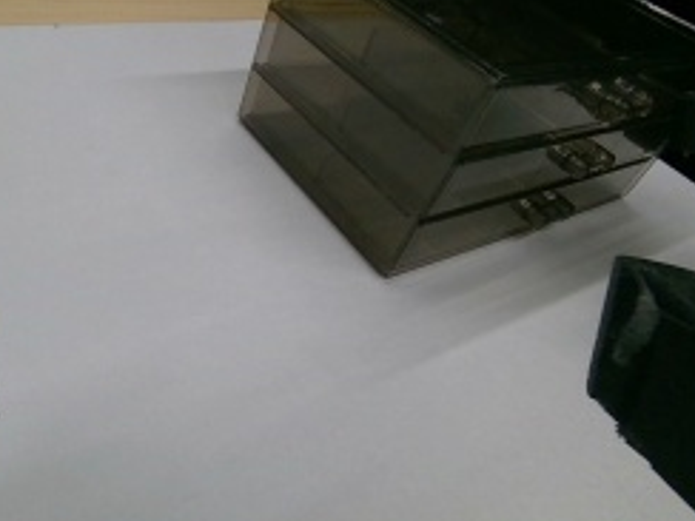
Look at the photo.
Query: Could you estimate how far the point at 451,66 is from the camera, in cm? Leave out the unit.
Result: 24.4
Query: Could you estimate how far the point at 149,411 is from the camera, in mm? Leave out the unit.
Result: 199
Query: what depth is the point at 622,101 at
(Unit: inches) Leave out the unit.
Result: 12.6
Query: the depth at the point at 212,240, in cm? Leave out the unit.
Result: 27.1
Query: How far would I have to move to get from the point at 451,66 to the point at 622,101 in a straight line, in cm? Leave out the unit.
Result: 11.7
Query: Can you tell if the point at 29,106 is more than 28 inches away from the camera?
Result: No
